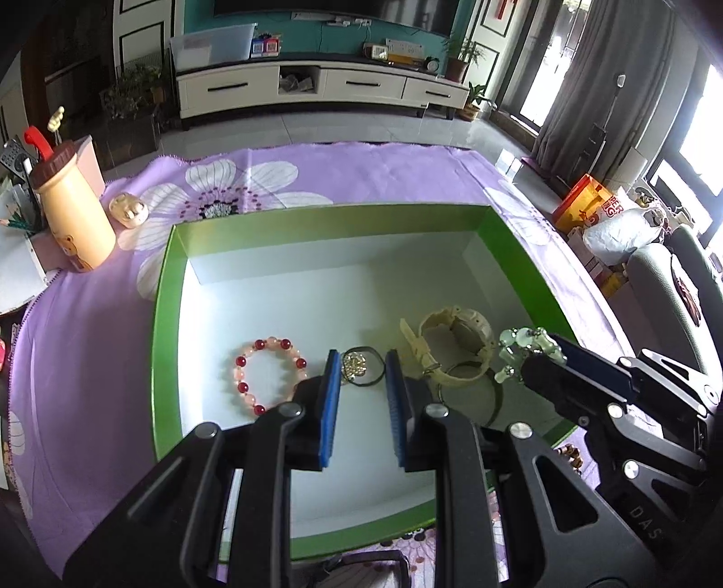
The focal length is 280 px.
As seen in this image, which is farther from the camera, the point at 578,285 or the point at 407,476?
the point at 578,285

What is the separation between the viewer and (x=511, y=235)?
224mm

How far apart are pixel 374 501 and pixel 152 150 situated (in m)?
1.762

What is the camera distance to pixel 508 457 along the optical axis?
0.060 metres

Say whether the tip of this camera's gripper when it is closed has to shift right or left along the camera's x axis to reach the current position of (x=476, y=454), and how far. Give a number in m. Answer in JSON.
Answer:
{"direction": "right", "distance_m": 0.030}

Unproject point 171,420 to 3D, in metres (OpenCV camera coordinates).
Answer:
(-0.103, 0.072, 0.111)

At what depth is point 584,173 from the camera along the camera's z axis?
4.537 ft

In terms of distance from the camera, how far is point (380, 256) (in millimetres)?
262

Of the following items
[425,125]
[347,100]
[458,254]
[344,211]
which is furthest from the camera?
[425,125]

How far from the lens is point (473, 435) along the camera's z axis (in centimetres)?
6.6

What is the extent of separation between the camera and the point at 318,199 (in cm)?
32.0

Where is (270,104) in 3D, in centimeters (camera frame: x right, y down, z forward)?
(-56.0, -112.7, 138.2)

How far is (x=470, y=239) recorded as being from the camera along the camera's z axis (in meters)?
0.278

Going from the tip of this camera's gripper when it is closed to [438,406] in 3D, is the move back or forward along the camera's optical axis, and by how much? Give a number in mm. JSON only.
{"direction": "back", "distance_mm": 50}

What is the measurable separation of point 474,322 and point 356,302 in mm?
100

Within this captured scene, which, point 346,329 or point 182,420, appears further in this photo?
point 346,329

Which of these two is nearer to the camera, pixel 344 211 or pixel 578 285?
pixel 344 211

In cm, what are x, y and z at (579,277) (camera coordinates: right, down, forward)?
(33.8, -1.3, 33.2)

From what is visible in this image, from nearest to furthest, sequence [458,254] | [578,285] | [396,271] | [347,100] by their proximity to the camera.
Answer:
[396,271] → [458,254] → [578,285] → [347,100]

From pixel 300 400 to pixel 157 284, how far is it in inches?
8.53

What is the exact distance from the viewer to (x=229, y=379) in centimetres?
18.0

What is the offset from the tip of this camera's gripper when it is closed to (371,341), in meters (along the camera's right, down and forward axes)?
(0.008, 0.009, 0.090)

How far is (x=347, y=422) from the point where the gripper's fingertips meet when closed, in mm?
79

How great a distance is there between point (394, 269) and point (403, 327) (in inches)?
2.63

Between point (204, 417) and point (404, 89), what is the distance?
2.079m

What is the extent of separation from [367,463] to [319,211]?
0.604 ft

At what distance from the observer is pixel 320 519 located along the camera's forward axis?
13.5 centimetres
